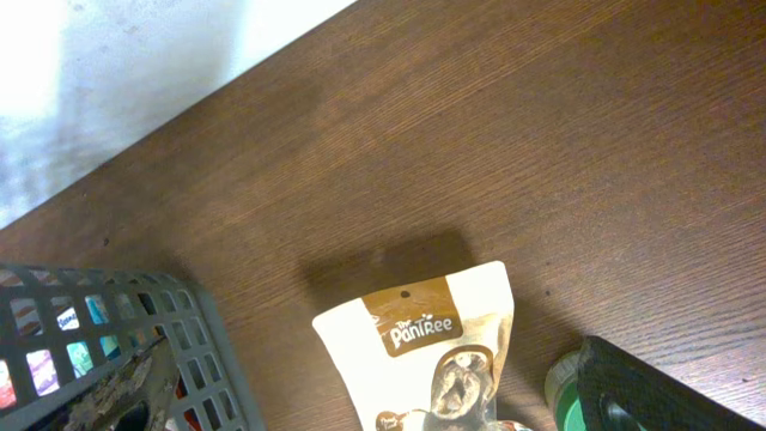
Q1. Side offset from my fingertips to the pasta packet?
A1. Right by 1.2 inches.

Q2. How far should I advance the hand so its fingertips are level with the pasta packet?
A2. 7.1 inches.

